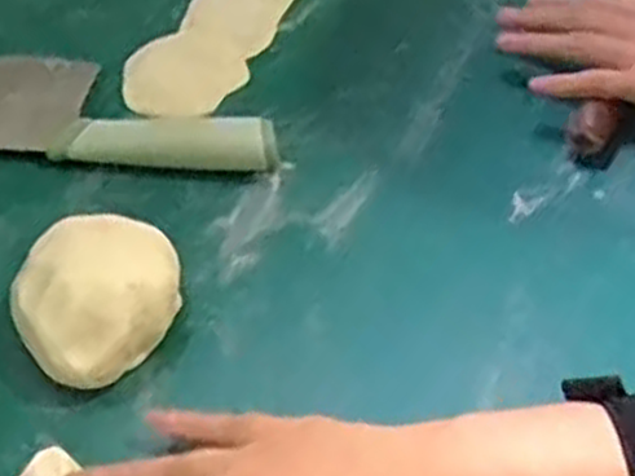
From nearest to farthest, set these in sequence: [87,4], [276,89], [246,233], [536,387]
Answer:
[536,387] → [246,233] → [276,89] → [87,4]

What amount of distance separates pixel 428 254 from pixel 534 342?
0.071m

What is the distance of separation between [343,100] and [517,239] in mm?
142

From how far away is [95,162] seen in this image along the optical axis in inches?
21.62

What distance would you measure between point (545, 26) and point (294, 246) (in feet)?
0.630

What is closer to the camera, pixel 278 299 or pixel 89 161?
pixel 278 299

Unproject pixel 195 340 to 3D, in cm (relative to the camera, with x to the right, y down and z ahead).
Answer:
(-5.8, 4.9, 48.2)

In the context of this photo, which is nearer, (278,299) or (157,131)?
(278,299)

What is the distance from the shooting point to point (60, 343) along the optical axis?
17.53 inches

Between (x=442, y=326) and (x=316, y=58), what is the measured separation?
0.206 metres

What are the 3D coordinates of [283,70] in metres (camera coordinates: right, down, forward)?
(-0.020, -0.101, 0.607)

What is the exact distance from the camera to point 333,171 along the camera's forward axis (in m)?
0.545

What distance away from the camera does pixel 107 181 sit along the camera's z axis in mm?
543

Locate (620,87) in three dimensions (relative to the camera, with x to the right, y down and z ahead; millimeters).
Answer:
(159, -79, 520)

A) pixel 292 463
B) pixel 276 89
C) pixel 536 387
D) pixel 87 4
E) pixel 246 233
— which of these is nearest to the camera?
pixel 292 463

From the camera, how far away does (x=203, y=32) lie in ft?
2.030

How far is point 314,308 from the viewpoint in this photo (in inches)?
19.33

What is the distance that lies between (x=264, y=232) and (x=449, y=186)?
0.103 metres

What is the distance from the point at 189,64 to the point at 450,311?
0.746 ft

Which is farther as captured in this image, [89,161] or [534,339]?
[89,161]

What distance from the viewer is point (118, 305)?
445 mm

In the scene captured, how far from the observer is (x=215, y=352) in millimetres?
476

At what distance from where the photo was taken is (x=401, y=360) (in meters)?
0.479
